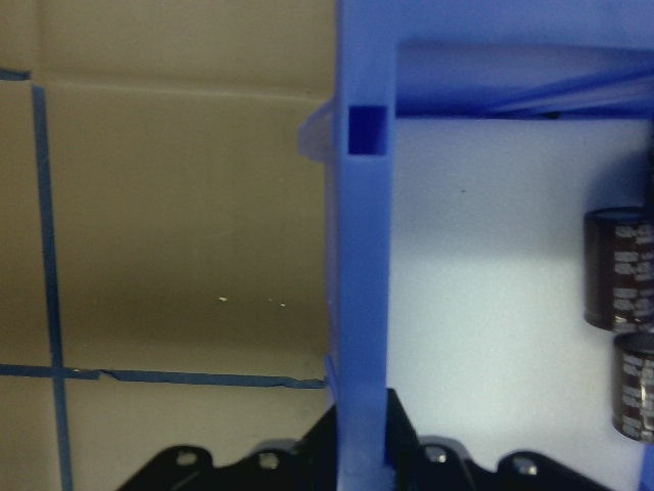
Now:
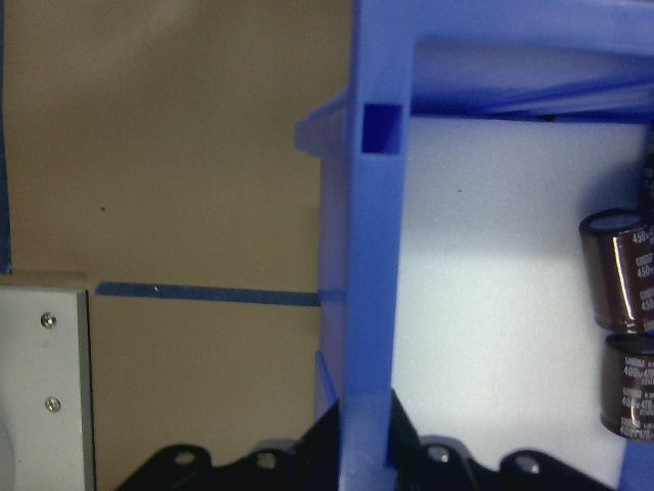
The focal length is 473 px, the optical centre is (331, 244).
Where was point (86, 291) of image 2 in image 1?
out of view
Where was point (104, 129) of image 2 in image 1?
out of view
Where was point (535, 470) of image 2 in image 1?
on the gripper
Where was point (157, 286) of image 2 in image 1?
out of view
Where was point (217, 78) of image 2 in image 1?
out of view
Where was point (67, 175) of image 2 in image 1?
out of view
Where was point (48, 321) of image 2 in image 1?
out of view
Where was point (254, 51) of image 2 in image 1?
out of view
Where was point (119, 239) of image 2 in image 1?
out of view
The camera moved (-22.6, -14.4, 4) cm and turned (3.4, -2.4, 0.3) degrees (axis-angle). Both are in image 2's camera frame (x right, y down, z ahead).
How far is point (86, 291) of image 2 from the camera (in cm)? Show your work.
In image 1: out of view, so can't triangulate
Depth ≈ 32.7 cm
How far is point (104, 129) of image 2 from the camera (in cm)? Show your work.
In image 1: out of view, so can't triangulate
Depth ≈ 31.3 cm
